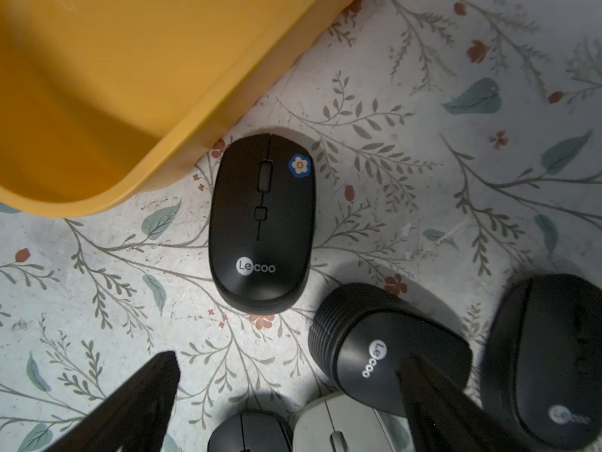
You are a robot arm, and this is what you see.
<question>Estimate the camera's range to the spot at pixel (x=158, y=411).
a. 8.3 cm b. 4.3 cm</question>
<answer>a</answer>
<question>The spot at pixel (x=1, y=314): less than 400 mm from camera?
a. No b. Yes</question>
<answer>b</answer>
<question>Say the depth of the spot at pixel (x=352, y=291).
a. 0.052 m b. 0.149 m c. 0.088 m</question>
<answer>b</answer>
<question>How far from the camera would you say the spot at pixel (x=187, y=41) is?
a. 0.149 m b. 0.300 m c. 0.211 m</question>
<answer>a</answer>
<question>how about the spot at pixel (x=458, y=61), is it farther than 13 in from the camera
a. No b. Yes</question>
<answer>a</answer>
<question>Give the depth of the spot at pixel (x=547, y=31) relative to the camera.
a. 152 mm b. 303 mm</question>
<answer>a</answer>
